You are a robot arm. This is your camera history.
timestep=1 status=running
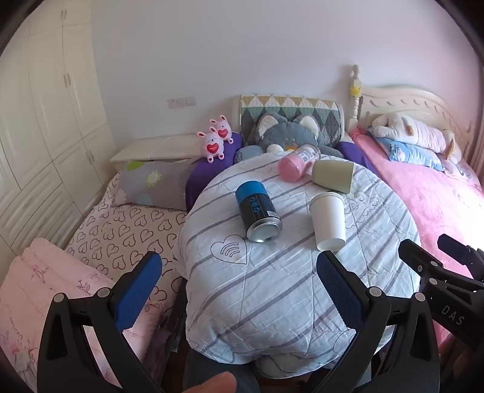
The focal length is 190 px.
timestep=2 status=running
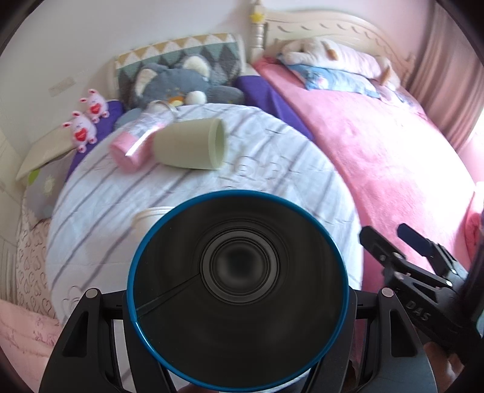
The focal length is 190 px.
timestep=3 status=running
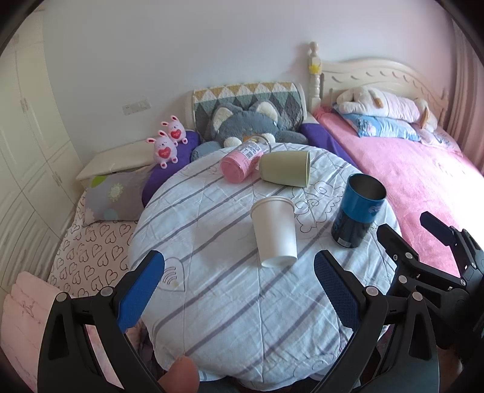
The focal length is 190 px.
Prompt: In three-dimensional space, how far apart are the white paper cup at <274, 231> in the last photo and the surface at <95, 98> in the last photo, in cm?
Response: ~177.2 cm

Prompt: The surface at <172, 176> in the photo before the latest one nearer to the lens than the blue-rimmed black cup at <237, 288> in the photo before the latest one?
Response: No

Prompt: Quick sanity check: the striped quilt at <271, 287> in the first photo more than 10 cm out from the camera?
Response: Yes

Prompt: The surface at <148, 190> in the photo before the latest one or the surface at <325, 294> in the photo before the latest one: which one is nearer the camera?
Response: The surface at <325, 294> in the photo before the latest one

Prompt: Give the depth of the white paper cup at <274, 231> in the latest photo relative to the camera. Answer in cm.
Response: ~25.9 cm

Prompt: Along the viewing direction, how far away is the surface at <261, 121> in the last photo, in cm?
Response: ~94.7 cm

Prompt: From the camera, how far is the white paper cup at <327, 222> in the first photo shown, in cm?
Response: ~29.3 cm

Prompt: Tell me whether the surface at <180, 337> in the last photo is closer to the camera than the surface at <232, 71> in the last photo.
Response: Yes

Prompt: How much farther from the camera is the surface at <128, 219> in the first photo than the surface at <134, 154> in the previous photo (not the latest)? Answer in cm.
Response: 76.8 cm

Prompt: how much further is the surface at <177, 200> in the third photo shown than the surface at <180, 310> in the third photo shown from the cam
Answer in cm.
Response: ~17.6 cm

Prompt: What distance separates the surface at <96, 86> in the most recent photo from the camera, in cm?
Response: ~100.3 cm

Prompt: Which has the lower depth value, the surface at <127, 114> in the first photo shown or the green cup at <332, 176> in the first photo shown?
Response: The green cup at <332, 176> in the first photo shown

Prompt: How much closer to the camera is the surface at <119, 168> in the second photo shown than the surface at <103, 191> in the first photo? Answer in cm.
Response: 133.4 cm

